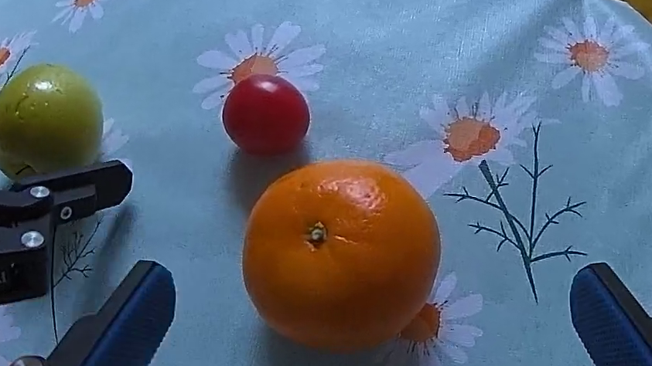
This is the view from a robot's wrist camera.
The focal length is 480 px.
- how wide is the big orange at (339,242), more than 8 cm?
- No
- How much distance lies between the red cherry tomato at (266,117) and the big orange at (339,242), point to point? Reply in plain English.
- Looks like 6.7 cm.
